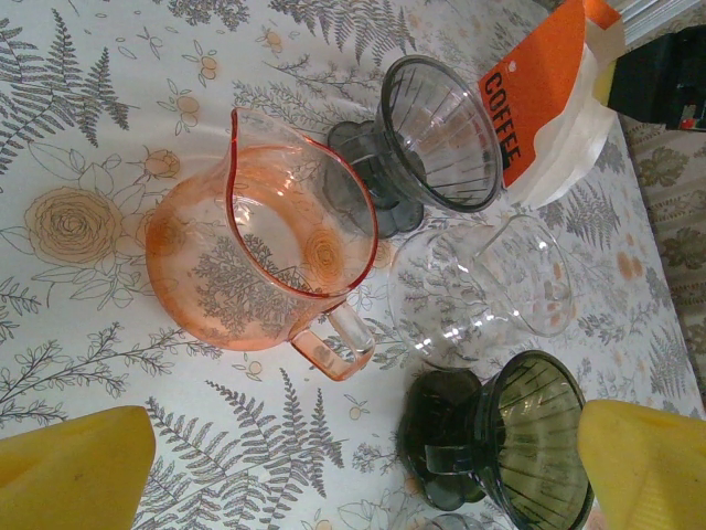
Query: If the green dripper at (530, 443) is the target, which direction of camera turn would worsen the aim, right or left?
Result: left
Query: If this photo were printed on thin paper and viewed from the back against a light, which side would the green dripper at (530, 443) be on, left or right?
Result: left
